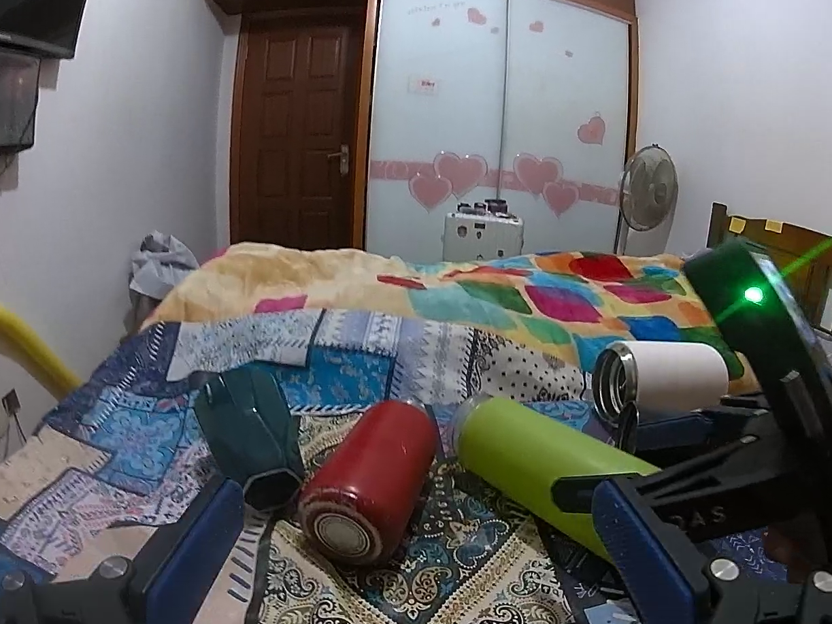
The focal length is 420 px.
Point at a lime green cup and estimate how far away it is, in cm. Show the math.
Position in the image: (503, 441)
Edge pixels: (521, 506), (566, 424)
Apparent span = sqrt((566 - 521)^2 + (506 - 424)^2) = 94 px
True span ≈ 6.0 cm
Depth = focal length * true span / apparent span = 420 * 6.0 / 94 = 26.8 cm
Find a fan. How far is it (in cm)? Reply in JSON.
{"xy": [650, 183], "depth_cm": 159.4}
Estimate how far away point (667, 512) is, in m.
0.127
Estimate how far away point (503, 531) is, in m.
0.249
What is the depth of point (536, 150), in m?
2.005
